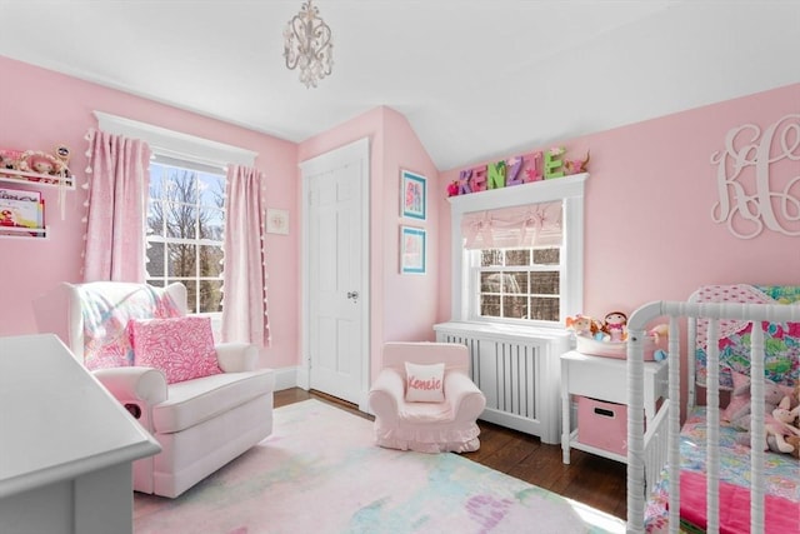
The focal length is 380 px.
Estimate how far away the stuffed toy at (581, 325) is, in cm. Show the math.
Opposite edges: (565, 321), (601, 331)
True size ≈ 24.0 cm
Size in pixels = √((601 − 565)² + (331 − 321)²) = 37 px
Depth = focal length × true size / size in pixels = 380 × 24.0 / 37 = 246.5 cm
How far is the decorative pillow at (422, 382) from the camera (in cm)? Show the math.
Opposite edges: (424, 364), (424, 402)
True size ≈ 27.0 cm
Size in pixels = 402 − 364 = 38 px
Depth = focal length × true size / size in pixels = 380 × 27.0 / 38 = 270.0 cm
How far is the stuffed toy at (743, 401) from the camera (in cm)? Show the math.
Opposite edges: (731, 374), (793, 389)
True size ≈ 28.8 cm
Size in pixels = √((793 − 731)² + (389 − 374)²) = 64 px
Depth = focal length × true size / size in pixels = 380 × 28.8 / 64 = 171.0 cm
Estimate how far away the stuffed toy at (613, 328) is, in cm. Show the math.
Opposite edges: (614, 311), (614, 342)
True size ≈ 19.4 cm
Size in pixels = 342 − 311 = 31 px
Depth = focal length × true size / size in pixels = 380 × 19.4 / 31 = 237.8 cm
